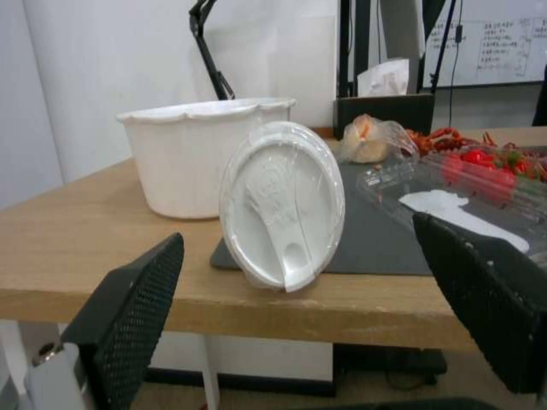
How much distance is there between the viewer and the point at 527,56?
2229 millimetres

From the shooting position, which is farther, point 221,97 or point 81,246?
point 221,97

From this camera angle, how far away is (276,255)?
18.4cm

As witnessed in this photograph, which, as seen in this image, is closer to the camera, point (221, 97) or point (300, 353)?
point (221, 97)

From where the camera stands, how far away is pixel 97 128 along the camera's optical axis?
91.6cm

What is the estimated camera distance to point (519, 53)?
2231mm

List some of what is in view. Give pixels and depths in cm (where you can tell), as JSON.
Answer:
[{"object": "small clear food bag", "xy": [370, 139]}, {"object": "large white bowl", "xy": [200, 153], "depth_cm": 28.8}, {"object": "clear white-lidded cup", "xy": [283, 205]}]

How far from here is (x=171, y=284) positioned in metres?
0.105

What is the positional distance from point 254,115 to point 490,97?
3072 mm

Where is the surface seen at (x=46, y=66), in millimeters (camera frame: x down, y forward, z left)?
(-347, 888, 738)

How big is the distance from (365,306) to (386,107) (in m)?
0.574

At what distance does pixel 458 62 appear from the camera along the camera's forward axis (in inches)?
90.41

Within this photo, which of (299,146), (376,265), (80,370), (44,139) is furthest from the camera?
(44,139)

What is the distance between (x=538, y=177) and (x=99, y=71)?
105.8cm

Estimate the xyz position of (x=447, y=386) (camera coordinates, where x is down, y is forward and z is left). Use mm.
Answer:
(509, 1047, -664)

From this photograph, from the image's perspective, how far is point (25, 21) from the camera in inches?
32.70

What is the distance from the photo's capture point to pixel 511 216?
260 millimetres

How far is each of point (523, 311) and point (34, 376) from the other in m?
0.112
